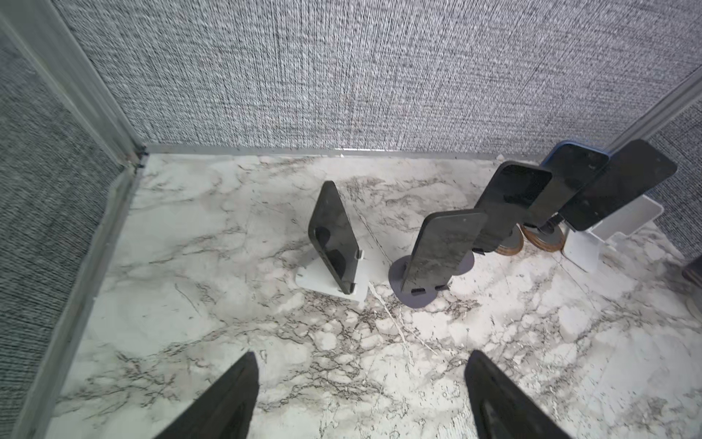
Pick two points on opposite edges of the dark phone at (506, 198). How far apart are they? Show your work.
Actual span ≈ 14.0 cm
Opposite edges: (473, 248), (530, 165)
Span in pixels = √((530 − 473)² + (248 − 165)²) = 101 px
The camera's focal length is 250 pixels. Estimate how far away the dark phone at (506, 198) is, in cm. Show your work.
Distance from the camera = focal length × actual span / span in pixels = 250 × 14.0 / 101 = 34.7 cm
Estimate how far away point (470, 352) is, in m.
0.36
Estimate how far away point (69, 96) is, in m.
0.36
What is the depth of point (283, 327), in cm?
33.8
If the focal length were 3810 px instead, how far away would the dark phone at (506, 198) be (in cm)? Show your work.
Distance from the camera = focal length × actual span / span in pixels = 3810 × 14.0 / 101 = 528.1 cm
